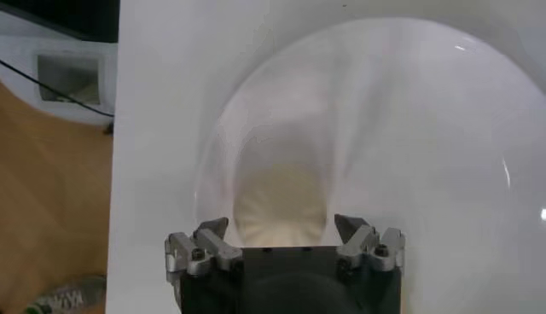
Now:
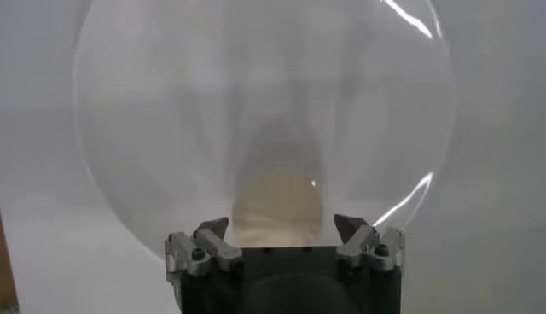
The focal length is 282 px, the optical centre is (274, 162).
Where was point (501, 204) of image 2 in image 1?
out of view
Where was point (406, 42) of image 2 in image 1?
[524, 165]
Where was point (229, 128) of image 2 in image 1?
[328, 221]
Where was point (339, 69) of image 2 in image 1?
[446, 180]
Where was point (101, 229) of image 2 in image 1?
hidden
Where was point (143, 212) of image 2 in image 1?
hidden
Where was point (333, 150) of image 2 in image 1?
[426, 259]
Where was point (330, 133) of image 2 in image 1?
[427, 241]
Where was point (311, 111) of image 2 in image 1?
[411, 216]
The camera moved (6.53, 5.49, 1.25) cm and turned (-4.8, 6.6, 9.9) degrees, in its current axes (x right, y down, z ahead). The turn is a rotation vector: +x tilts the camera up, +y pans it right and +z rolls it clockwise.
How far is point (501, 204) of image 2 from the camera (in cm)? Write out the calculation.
In image 1: out of view, so can't triangulate
Estimated depth ≈ 29.3 cm
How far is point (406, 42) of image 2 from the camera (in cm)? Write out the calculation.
In image 1: (524, 165)
Lens distortion: small
Without the rotation = (524, 165) rotated by (4.8, -6.6, -9.9) degrees = (468, 105)
Disparity in y = 105 − 42 = 63 px
Pixels from centre = 105 − 162 = -57 px
Depth = (focal length × move down − pixels from centre × move ahead) ÷ disparity = (282 × 5.49 − (-57) × 1.25) ÷ 63 = (1548.18 − (-71.25)) ÷ 63 = 1619.43 ÷ 63 = 25.7 cm
